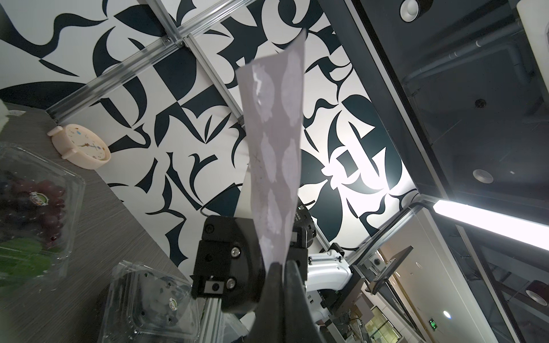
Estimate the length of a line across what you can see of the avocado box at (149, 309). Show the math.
True span ≈ 20.6 cm
Endpoints: (106, 300), (200, 320)
Span in pixels = sqrt((200 - 106)^2 + (320 - 300)^2) = 96 px
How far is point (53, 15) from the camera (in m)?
0.400
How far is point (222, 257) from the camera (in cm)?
16.2
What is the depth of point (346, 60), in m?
0.753
